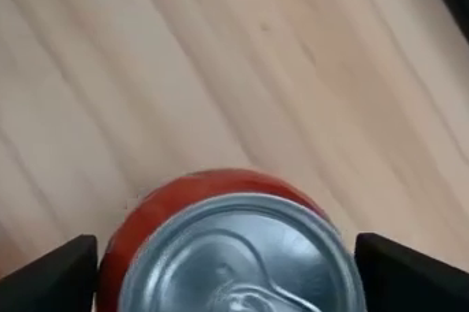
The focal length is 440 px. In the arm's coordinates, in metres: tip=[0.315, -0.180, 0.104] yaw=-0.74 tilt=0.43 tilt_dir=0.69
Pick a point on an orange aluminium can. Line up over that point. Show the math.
Orange aluminium can: pixel (230, 309)
Spot straight below the gripper: (233, 247)
Error right in the picture: about -0.003 m
Error up in the picture: about -0.011 m
Picture right, in the arm's axes = (cos(yaw), sin(yaw)) = (cos(-0.74), sin(-0.74)) = (0.738, -0.674)
Picture up, in the arm's axes = (-sin(yaw), cos(yaw)) = (0.674, 0.738)
Move = error right * picture right + error up * picture up = -0.003 * (0.738, -0.674) + (-0.011) * (0.674, 0.738) = (-0.010, -0.006) m
Target = tip + move = (0.315, -0.180) + (-0.010, -0.006) = (0.305, -0.186) m
Distance to move = sqrt((-0.010)^2 + (-0.006)^2) = 0.012 m
Lined up before the move (within 0.02 m)? 0.012 < 0.02, so yes
